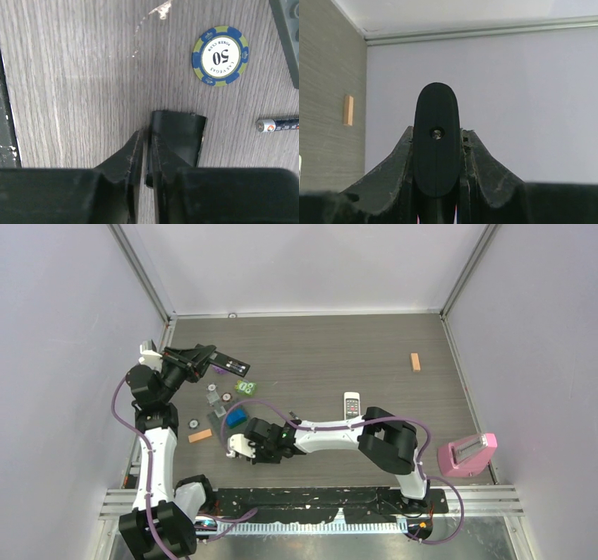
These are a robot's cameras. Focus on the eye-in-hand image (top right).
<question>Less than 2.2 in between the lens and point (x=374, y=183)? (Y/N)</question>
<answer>N.</answer>
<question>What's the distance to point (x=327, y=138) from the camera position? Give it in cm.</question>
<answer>Depth: 73.7 cm.</answer>
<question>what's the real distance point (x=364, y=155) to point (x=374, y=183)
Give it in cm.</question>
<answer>~93.0 cm</answer>
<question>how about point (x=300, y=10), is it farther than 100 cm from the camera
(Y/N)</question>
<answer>N.</answer>
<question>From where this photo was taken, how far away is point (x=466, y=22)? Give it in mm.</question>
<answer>About 1007 mm from the camera.</answer>
